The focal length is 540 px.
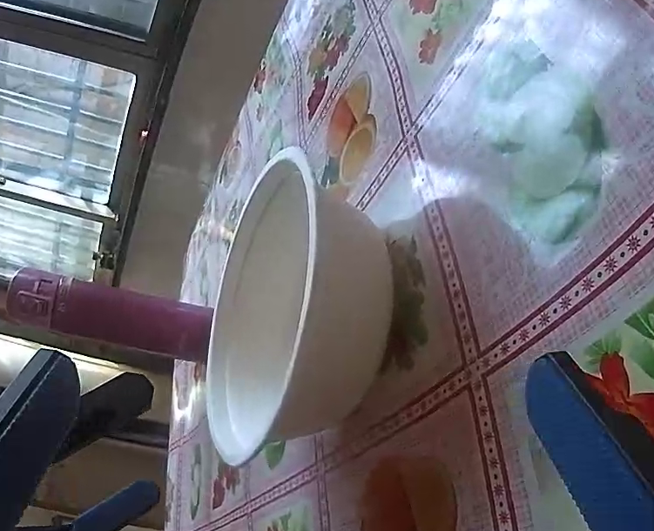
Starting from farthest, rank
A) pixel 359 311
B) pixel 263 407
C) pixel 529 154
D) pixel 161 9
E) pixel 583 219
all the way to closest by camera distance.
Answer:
pixel 161 9
pixel 263 407
pixel 359 311
pixel 529 154
pixel 583 219

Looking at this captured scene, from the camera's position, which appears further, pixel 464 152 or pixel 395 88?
pixel 395 88

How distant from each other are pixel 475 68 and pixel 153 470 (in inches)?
92.46

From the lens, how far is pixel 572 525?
0.403ft

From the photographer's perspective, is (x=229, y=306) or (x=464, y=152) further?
(x=229, y=306)

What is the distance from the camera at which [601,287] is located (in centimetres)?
13.6

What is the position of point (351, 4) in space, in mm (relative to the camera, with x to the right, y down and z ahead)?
(20, -198, 376)

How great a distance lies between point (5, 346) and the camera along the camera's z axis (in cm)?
185.7

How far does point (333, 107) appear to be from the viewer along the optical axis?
36.7cm

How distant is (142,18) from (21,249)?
119.7 cm

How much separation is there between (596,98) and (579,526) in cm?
12.4

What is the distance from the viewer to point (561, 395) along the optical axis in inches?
3.75

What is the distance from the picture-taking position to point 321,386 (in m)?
0.196

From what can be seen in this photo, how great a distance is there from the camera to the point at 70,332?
50.8 cm

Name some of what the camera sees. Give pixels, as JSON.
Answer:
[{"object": "bowl", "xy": [300, 309]}]

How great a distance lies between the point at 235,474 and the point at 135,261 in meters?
1.530

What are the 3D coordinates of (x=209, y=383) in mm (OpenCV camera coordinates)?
(-65, 67, 293)

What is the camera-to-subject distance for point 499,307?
175 millimetres
